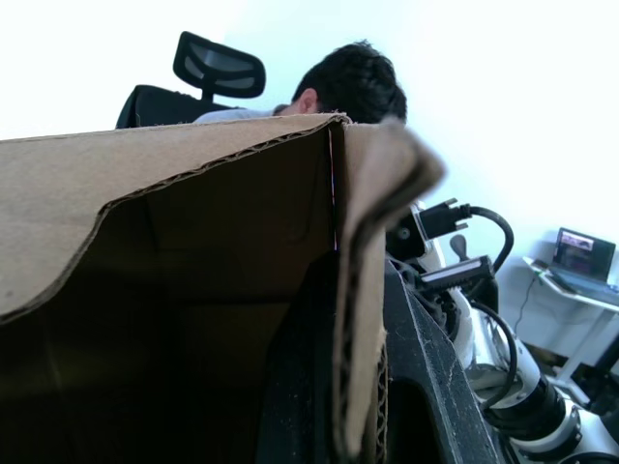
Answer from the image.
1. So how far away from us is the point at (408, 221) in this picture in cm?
24.3 centimetres
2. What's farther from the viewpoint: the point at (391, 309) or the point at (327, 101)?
the point at (327, 101)
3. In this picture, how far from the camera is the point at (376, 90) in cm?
80.0 centimetres
